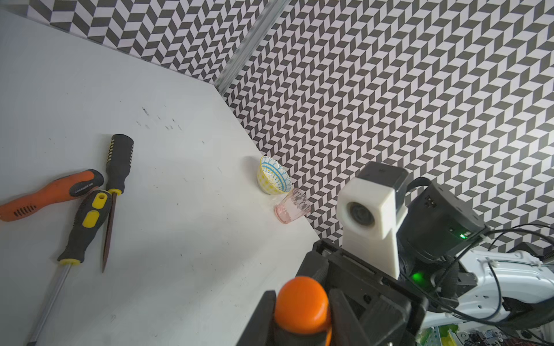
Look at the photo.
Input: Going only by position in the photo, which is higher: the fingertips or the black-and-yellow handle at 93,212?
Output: the black-and-yellow handle at 93,212
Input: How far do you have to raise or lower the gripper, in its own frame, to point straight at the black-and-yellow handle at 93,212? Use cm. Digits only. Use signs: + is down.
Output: 4
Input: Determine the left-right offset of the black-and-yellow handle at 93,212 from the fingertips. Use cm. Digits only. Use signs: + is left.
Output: 23
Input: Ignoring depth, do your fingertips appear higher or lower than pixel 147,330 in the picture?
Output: higher
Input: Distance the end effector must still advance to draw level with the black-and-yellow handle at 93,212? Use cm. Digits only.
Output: 12
